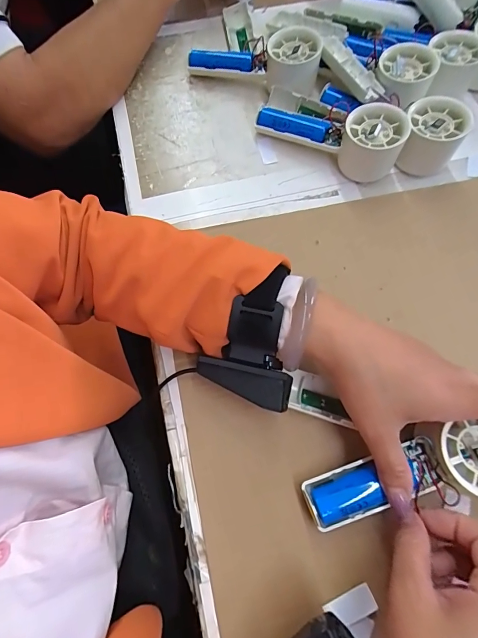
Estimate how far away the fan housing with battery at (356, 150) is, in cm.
37.6
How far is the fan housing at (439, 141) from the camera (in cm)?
36.8
